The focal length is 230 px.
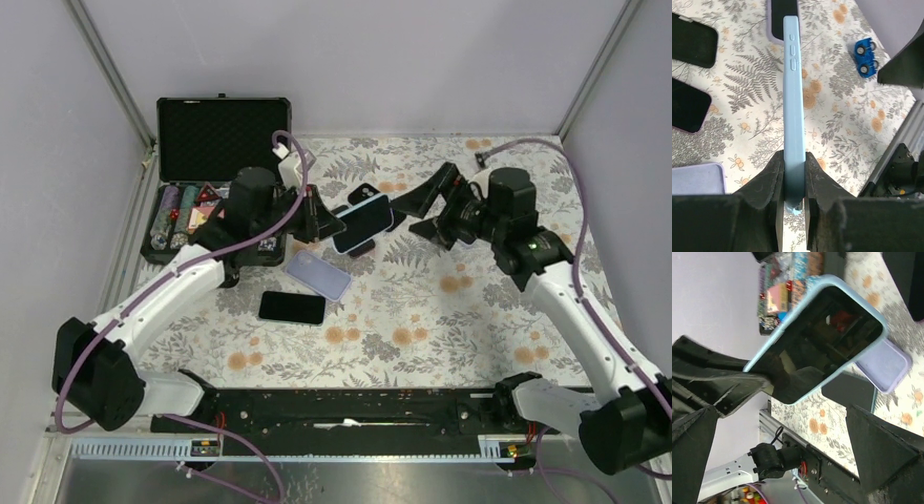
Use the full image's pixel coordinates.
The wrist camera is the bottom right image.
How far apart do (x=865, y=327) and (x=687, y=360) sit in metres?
0.196

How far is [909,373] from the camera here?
1.204 feet

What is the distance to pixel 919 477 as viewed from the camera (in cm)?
7.1

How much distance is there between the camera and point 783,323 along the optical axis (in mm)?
197

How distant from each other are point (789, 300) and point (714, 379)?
1.181 feet

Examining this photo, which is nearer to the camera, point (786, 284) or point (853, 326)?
point (853, 326)

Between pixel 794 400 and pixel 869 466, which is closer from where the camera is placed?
pixel 869 466

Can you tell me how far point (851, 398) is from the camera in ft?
1.530

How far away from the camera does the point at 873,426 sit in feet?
0.347

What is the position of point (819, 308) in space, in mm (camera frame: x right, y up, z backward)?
(17, 55, -183)

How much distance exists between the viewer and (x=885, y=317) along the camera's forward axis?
396mm

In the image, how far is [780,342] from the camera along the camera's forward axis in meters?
0.211

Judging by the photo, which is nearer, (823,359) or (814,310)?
(814,310)

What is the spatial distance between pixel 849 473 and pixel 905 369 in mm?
268

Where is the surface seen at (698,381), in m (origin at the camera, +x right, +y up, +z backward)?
(-0.113, -0.004, -0.249)

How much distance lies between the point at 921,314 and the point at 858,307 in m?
0.212

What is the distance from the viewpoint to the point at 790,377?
0.241 meters
